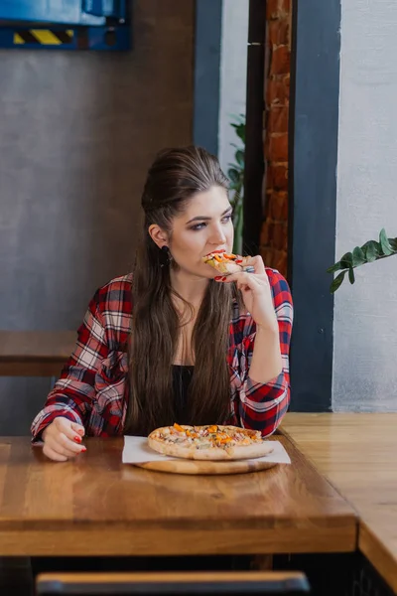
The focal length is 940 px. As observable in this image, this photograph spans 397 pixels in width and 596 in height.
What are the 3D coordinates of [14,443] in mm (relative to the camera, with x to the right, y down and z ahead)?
(-429, 339, 2188)

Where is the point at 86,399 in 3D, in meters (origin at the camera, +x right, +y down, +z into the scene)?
(-0.28, 0.26, 2.37)

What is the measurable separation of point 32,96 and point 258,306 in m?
3.42

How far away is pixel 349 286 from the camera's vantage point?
2725mm

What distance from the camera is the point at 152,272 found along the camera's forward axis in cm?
243

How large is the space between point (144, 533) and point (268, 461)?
17.1 inches

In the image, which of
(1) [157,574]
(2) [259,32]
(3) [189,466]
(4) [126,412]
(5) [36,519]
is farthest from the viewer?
(2) [259,32]

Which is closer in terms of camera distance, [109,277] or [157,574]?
[157,574]

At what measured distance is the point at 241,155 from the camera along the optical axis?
17.5 ft

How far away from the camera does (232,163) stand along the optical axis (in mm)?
5586

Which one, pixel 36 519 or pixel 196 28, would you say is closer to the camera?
pixel 36 519

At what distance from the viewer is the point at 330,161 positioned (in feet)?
8.87

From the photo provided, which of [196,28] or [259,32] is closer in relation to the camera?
[259,32]

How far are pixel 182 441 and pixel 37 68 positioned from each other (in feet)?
12.1

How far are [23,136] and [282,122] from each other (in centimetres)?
241

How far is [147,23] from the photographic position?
17.0 feet

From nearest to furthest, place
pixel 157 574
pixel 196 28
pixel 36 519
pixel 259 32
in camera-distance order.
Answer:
1. pixel 157 574
2. pixel 36 519
3. pixel 259 32
4. pixel 196 28

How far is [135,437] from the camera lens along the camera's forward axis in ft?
7.06

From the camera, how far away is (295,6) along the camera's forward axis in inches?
107

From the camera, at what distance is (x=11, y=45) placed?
5133 millimetres

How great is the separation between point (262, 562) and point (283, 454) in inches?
9.7

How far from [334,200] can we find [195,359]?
0.69 m

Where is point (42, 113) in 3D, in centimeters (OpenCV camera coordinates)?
(-87, -102, 521)
